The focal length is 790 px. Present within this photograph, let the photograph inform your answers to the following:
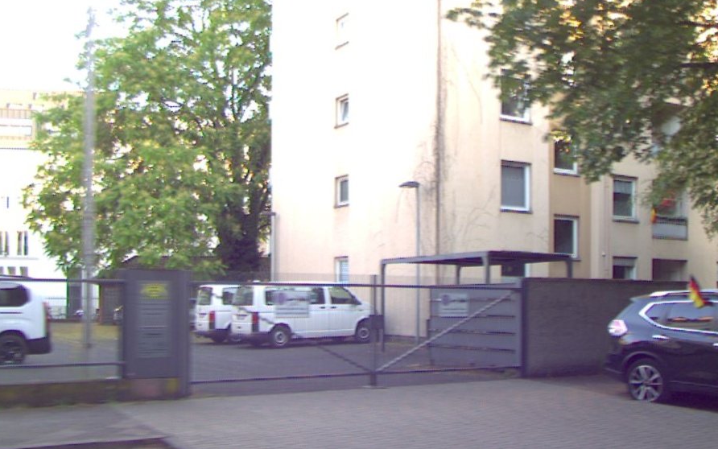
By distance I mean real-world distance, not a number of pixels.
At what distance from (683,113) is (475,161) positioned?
405 inches

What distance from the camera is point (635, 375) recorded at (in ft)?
40.1

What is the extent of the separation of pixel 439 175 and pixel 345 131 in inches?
208

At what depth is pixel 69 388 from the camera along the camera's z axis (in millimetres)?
10092

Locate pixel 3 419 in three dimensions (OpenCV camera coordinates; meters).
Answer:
(-3.98, 2.09, 8.58)

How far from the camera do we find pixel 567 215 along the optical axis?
28532 mm

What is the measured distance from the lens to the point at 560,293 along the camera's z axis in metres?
15.0

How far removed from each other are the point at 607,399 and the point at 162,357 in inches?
248

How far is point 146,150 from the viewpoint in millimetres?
32146

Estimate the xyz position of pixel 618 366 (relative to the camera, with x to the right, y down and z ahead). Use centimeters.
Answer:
(404, 214, 1239)

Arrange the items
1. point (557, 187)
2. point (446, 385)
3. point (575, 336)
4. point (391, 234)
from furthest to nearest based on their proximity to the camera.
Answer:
point (557, 187), point (391, 234), point (575, 336), point (446, 385)

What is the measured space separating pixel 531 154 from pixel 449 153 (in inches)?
135

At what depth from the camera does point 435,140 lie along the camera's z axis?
24.3 metres

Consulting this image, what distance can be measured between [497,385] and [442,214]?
1219 centimetres

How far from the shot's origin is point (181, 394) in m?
10.6

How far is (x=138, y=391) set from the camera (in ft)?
34.7

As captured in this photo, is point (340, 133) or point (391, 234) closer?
point (391, 234)

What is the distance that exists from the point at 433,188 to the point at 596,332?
9.46 m

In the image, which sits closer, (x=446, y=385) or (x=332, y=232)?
(x=446, y=385)

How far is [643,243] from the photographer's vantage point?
29264 millimetres

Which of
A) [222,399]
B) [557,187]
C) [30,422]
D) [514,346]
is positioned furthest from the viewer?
[557,187]

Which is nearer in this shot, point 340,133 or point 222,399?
point 222,399

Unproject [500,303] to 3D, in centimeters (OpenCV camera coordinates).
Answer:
(256, 139, 1447)
